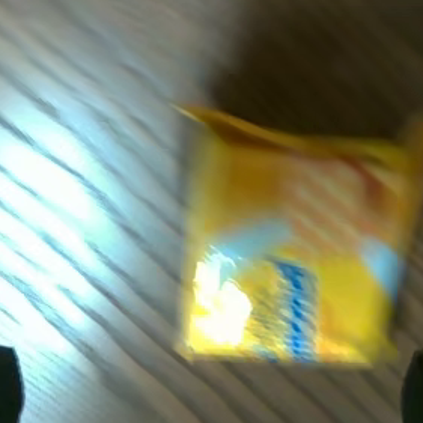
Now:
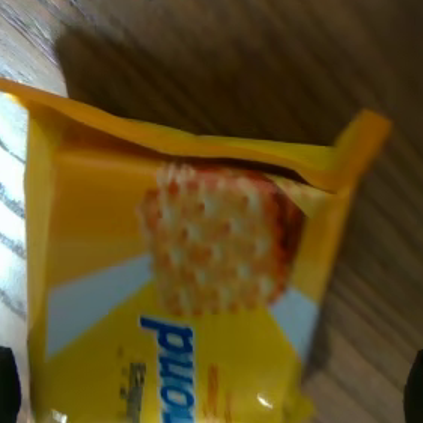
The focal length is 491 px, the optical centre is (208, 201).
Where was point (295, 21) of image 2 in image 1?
[372, 58]
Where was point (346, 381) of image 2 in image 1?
[419, 336]
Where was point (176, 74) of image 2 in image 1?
[288, 98]
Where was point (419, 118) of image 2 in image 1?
out of view
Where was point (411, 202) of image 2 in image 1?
out of view
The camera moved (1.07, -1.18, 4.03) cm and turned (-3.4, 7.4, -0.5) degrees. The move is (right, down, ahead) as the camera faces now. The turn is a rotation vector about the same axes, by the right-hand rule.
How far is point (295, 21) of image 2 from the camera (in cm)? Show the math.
Match in image 1: (372, 58)
Lens distortion: small
With the camera's turn undone = (372, 58) rotated by (3.4, -7.4, 0.5) degrees = (308, 32)
Parallax in x = 308 − 295 = 13 px
Pixels from centre = 308 − 208 = 100 px
Depth = (focal length × move right − pixels from centre × move ahead) ÷ parallax = (491 × 1.07 − 100 × 4.03) ÷ 13 = (525.37 − 403) ÷ 13 = 122.37 ÷ 13 = 9.4 cm
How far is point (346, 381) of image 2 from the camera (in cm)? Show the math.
Match in image 1: (419, 336)
Lens distortion: small
With the camera's turn undone = (419, 336) rotated by (3.4, -7.4, 0.5) degrees = (344, 301)
Parallax in y = 301 − 381 = -80 px
Pixels from centre = 301 − 201 = 100 px
Depth = (focal length × move down − pixels from centre × move ahead) ÷ parallax = (491 × (-1.18) − 100 × 4.03) ÷ (-80) = (-579.38 − 403) ÷ (-80) = -982.38 ÷ (-80) = 12.3 cm
